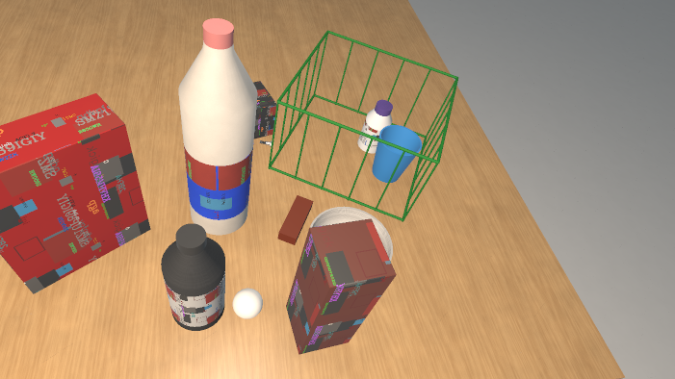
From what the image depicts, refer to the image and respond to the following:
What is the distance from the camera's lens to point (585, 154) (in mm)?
2134

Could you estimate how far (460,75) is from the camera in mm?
2366

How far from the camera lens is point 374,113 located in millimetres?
748

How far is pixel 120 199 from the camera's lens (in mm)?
501

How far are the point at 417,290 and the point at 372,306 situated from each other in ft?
0.623

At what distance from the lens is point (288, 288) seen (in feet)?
1.899

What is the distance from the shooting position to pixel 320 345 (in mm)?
519

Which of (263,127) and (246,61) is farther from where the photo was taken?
(246,61)

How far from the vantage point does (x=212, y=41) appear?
40.1cm

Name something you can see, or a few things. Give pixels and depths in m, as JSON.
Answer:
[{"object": "box", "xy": [48, 188], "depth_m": 0.411}, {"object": "bottle", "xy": [194, 278], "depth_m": 0.418}]

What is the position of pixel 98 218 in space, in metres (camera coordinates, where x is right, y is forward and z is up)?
(-0.300, 0.493, -0.037)

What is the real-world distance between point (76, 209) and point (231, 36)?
0.885ft

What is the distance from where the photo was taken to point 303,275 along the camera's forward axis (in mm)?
456

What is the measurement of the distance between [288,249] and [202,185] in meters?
0.170

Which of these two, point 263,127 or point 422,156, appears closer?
point 422,156

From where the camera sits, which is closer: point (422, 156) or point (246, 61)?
point (422, 156)

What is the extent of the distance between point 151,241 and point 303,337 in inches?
10.49

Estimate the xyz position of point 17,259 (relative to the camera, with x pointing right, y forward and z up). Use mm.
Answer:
(-363, 438, -79)
